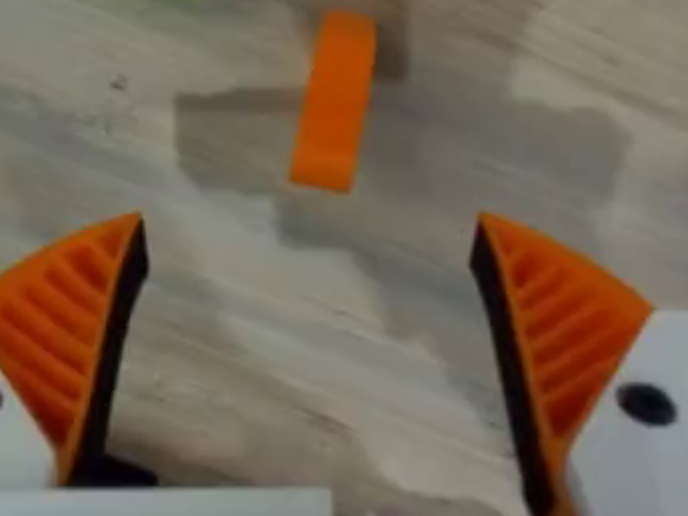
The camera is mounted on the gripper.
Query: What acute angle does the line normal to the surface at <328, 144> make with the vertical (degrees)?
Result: About 42°
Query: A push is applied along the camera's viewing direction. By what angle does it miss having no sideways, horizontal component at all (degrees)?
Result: About 28°
